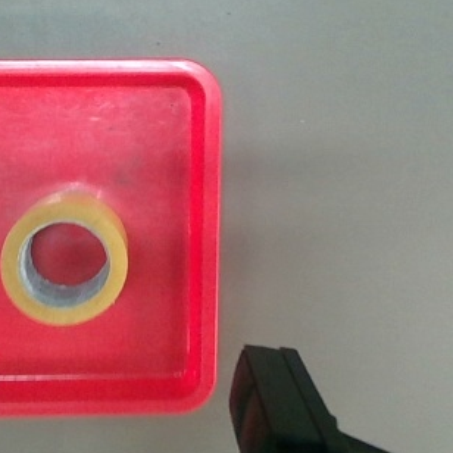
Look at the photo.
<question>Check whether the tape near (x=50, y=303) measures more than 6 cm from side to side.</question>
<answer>Yes</answer>
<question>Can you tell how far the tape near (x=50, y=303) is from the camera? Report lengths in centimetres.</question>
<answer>Around 51.0 cm</answer>
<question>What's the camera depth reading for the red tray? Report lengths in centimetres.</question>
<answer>Around 51.9 cm</answer>
